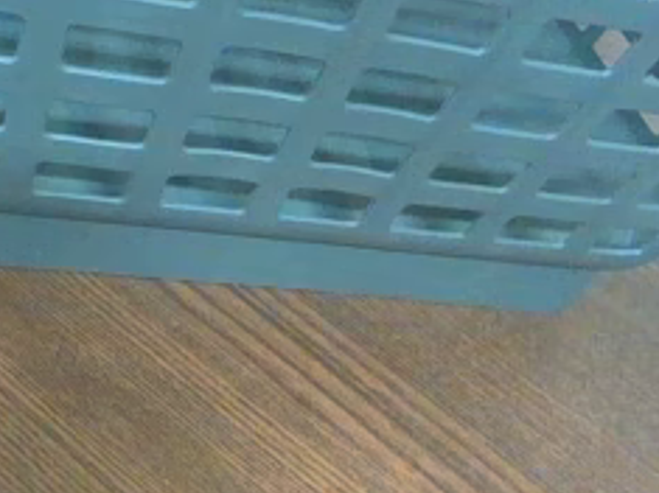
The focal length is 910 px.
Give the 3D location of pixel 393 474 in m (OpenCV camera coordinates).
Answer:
(0.018, 0.069, 0.283)

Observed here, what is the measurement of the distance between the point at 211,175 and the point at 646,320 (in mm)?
211

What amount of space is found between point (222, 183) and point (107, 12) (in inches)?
2.93

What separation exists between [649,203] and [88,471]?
0.189 meters

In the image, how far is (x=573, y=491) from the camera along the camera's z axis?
1.008 ft

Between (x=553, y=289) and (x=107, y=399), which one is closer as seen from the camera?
(x=107, y=399)

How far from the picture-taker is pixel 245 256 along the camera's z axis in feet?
0.970

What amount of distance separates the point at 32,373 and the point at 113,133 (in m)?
0.076

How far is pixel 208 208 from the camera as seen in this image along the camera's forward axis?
0.262 m

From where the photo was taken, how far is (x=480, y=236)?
0.301 metres

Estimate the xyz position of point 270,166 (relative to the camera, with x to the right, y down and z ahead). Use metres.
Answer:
(-0.017, -0.022, 0.253)

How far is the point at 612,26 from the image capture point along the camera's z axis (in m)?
0.235

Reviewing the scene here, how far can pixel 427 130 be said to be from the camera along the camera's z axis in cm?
25.1

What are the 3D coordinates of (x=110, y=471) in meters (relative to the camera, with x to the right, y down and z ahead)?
(-0.060, 0.062, 0.243)

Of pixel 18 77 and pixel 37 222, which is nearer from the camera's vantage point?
pixel 18 77

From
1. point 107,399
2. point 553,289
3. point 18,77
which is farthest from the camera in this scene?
point 553,289

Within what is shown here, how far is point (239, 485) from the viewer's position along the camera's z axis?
0.843 feet

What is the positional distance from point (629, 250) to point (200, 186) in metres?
0.151

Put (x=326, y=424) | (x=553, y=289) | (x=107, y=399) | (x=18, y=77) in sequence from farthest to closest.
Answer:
(x=553, y=289)
(x=326, y=424)
(x=107, y=399)
(x=18, y=77)

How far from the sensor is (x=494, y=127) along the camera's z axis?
0.258m

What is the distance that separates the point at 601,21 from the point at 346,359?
0.429 ft

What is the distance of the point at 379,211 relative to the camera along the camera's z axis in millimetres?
279
